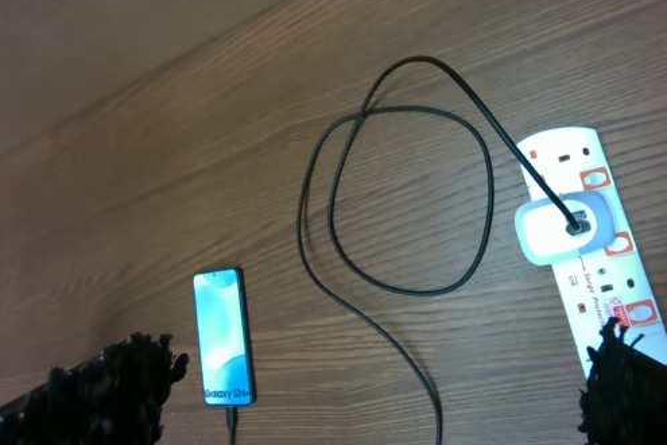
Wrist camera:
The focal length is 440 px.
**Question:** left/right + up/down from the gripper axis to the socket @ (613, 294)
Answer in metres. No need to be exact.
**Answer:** 0.18 m right, then 0.14 m down

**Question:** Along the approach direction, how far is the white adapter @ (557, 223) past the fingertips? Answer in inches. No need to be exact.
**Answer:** roughly 9 in

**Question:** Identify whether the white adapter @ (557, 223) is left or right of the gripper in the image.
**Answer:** right

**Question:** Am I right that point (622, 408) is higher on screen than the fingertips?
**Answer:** no

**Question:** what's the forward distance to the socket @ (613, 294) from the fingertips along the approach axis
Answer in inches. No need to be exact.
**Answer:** roughly 8 in

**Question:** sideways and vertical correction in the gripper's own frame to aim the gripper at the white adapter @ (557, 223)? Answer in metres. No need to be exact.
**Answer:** 0.13 m right, then 0.08 m down

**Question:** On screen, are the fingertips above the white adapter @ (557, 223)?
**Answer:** no

